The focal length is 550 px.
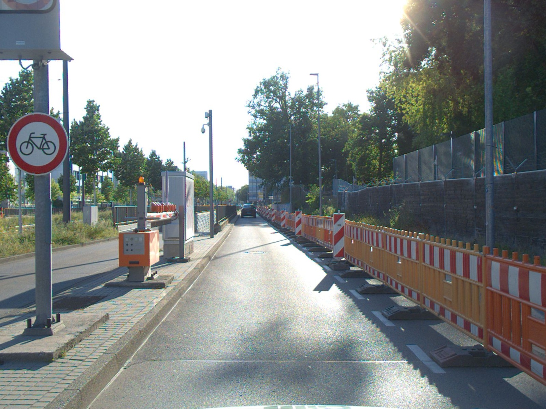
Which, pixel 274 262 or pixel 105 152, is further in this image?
pixel 105 152

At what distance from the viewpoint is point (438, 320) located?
24.3 feet

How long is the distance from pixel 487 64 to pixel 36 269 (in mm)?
11096

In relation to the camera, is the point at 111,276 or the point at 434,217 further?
the point at 434,217

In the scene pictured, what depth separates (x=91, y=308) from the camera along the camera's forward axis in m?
7.31

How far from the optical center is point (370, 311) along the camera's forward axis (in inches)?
322

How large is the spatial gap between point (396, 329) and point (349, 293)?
2.76 metres

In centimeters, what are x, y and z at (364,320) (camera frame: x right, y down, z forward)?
(125, 151, 750)

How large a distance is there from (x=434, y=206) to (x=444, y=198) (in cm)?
102

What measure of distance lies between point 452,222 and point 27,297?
44.9 ft

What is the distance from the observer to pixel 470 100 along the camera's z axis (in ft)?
141

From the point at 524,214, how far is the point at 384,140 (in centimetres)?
5540

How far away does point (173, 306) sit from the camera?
7.95 metres

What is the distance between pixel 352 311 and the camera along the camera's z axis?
814cm

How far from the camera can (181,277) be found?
1060cm

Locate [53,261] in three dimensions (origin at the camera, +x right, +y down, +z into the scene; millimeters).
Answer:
(-6067, 1504, 15297)

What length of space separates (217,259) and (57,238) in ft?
26.3

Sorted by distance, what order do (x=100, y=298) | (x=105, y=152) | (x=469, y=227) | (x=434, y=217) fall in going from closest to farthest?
(x=100, y=298)
(x=469, y=227)
(x=434, y=217)
(x=105, y=152)

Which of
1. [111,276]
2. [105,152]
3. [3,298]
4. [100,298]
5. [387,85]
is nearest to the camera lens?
[100,298]

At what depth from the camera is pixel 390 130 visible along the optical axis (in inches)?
2704

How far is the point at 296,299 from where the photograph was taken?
914 cm

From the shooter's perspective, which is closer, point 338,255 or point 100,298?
point 100,298

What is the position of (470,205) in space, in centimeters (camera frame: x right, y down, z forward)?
(613, 3, 1703)
